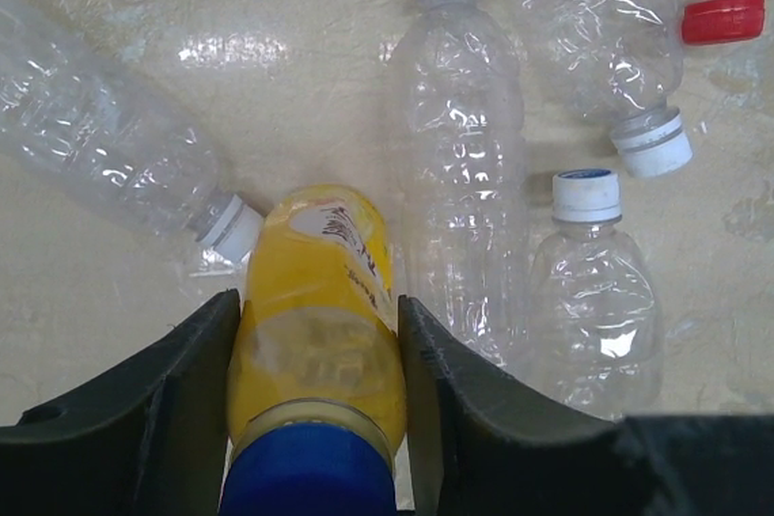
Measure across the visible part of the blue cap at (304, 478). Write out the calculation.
Real span ≈ 2.9 cm
Endpoints: (227, 478), (391, 478)
Apparent span = 391 − 227 = 164 px
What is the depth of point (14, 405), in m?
0.323
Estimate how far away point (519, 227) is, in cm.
27.6
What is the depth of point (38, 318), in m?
0.312
